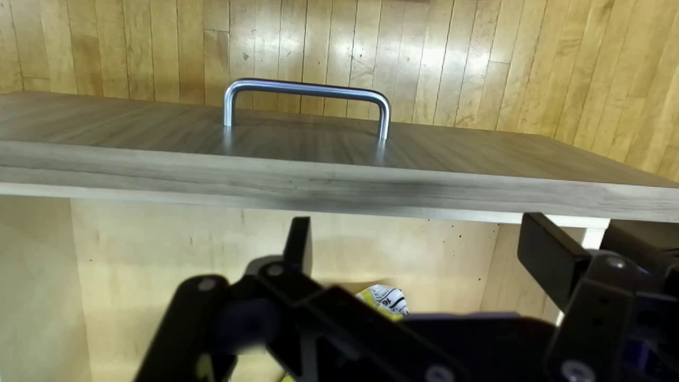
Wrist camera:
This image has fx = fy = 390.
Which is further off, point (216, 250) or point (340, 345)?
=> point (216, 250)
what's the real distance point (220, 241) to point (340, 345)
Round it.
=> 0.27 m
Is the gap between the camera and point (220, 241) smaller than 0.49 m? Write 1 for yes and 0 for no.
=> 1
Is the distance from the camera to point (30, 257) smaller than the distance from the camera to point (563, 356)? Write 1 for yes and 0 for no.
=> 0
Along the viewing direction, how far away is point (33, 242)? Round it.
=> 0.28 m
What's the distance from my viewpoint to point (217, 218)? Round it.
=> 0.33 m
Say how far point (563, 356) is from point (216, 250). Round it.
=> 0.31 m
